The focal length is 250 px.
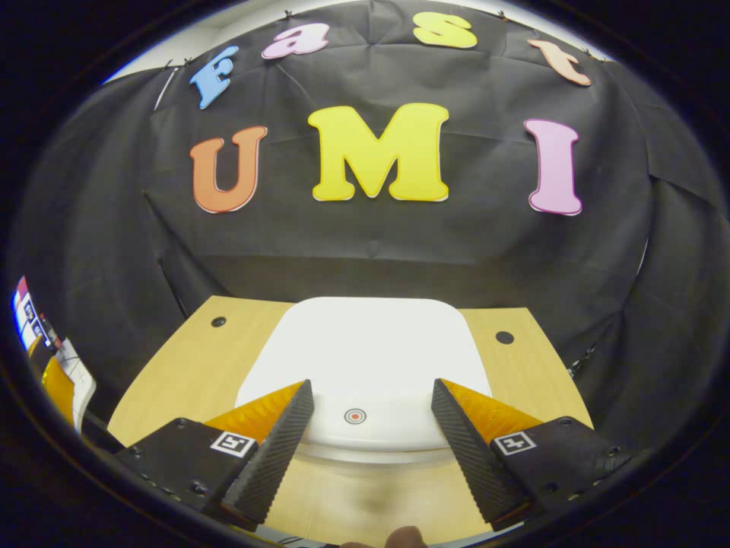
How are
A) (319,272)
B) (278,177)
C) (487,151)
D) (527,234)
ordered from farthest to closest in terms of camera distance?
(319,272) → (278,177) → (527,234) → (487,151)

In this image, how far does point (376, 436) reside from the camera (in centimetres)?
11.8

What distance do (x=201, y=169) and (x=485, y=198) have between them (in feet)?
2.78

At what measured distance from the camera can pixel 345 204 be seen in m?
0.59

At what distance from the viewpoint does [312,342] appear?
8.07 inches

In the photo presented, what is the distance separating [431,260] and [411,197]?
19.2cm

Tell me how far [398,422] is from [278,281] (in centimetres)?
67.4

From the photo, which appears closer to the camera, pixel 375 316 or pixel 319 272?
pixel 375 316

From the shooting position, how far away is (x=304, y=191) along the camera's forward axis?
23.13 inches

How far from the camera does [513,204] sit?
49.9 centimetres

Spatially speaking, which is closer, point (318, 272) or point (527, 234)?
point (527, 234)

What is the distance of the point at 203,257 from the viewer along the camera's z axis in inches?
28.15

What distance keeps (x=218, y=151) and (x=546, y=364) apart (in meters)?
1.15

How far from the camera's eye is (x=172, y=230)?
0.67 m

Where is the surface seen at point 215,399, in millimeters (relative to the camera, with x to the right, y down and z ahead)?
(-335, 309, 387)

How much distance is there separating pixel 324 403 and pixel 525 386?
50.1cm

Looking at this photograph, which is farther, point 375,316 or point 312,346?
point 375,316

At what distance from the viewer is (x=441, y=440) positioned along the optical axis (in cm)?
11.1

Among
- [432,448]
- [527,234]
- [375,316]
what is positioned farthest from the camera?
[527,234]

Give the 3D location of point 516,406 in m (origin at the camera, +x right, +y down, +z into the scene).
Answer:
(0.316, 0.311, 0.358)

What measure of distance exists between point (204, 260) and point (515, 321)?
3.453 ft

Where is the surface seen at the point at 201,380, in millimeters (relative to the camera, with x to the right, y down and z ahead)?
(-402, 284, 430)

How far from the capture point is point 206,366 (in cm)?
47.3
